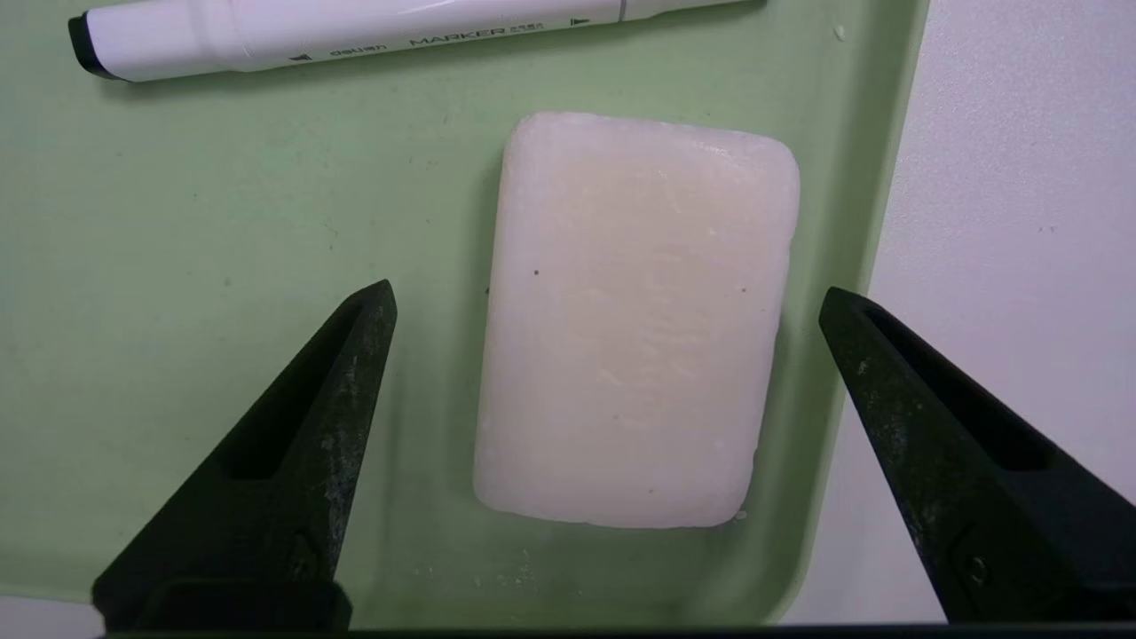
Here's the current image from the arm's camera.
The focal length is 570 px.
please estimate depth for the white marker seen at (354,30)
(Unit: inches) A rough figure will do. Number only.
5
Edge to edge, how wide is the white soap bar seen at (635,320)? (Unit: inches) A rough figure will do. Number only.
2
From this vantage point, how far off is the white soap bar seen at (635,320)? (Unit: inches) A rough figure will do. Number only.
5
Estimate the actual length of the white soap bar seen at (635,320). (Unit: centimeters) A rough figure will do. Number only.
8
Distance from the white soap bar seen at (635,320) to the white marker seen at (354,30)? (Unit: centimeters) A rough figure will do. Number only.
9
